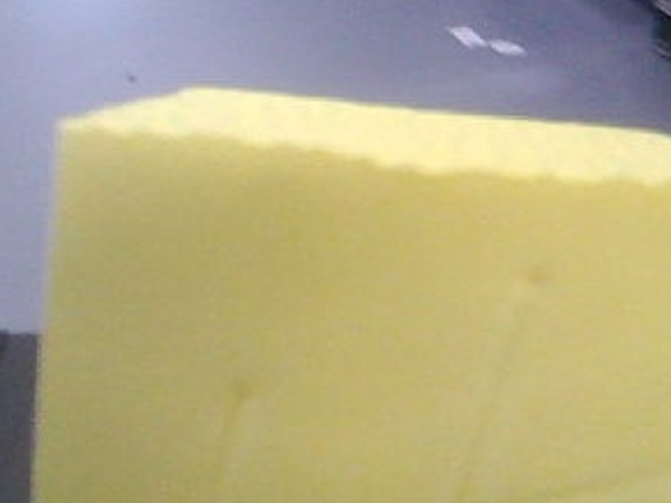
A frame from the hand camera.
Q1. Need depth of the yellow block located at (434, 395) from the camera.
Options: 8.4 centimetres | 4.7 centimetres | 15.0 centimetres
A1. 8.4 centimetres

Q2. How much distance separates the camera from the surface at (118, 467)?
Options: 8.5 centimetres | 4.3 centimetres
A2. 8.5 centimetres

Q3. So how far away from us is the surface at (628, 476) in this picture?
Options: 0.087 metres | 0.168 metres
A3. 0.087 metres

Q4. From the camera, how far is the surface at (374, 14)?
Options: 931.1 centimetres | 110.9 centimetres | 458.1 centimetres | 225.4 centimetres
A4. 225.4 centimetres

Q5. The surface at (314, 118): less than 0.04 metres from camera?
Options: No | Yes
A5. No

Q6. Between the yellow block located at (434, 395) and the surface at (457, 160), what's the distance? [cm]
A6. 1.7 centimetres

